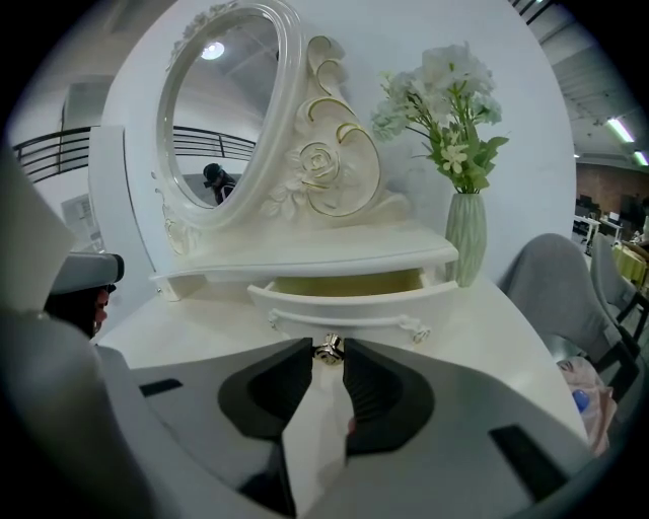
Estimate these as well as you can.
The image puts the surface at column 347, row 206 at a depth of 22.1 centimeters.
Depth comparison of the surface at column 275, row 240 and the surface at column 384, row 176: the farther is the surface at column 275, row 240.
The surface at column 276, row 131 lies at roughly 18.9 centimeters from the camera.
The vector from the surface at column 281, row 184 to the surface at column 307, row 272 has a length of 18.2 centimeters.
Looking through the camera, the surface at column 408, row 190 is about 19.0 centimeters away.
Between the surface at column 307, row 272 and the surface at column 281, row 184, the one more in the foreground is the surface at column 307, row 272.
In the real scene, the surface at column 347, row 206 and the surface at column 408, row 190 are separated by 9.1 centimeters, point to point.
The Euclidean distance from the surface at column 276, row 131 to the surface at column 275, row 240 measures 18.9 centimeters.
